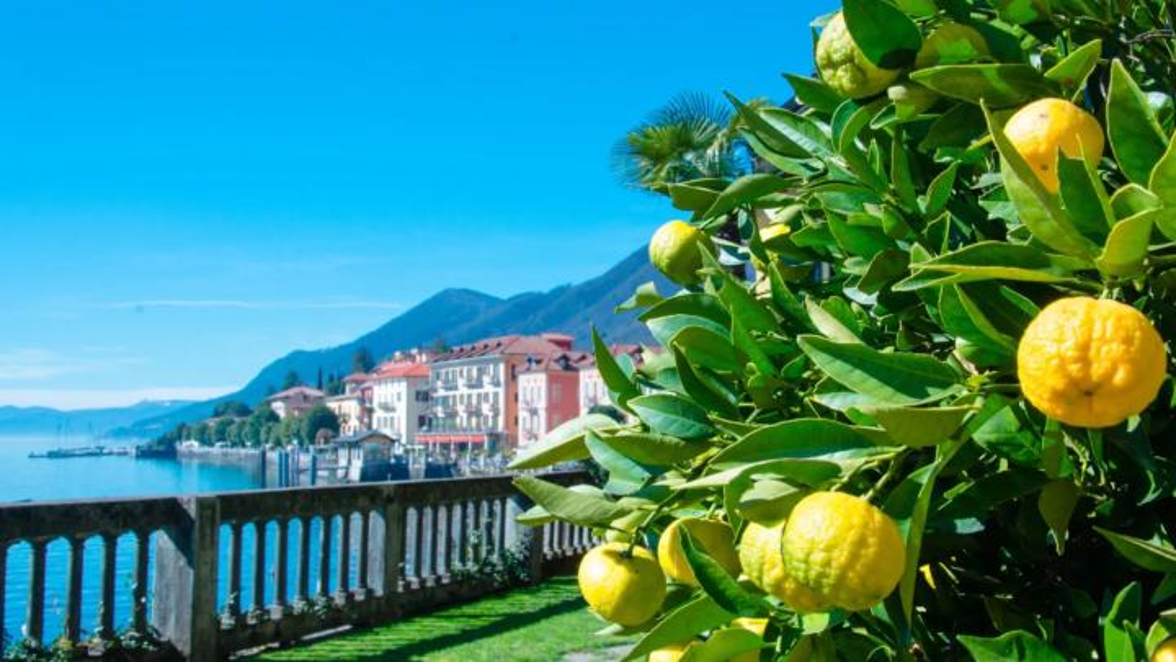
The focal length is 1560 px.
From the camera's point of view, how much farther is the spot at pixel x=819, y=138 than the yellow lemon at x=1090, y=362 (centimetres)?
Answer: 38.8cm
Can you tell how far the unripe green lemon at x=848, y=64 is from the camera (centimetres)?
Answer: 108.9cm
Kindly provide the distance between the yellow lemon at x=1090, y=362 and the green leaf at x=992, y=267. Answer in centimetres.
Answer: 8.7cm
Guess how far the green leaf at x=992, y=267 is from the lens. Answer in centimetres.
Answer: 88.7cm
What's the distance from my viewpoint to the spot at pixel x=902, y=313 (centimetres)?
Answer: 108.4cm
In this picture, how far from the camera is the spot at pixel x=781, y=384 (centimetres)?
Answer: 111.5cm
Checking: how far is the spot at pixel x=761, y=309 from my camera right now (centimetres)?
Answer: 113.8cm
